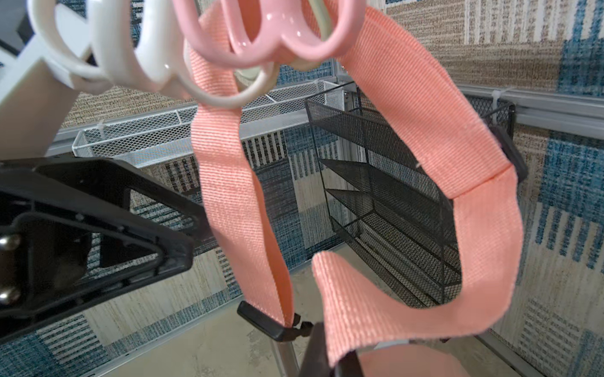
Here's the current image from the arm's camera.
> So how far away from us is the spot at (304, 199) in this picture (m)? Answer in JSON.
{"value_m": 0.739}
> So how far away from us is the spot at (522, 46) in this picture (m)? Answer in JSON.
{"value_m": 0.312}
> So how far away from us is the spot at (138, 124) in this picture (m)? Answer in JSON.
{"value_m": 0.518}
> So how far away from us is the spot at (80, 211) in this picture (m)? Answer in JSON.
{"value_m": 0.140}
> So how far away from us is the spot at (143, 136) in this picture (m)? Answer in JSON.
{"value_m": 0.516}
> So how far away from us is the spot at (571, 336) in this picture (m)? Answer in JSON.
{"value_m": 0.372}
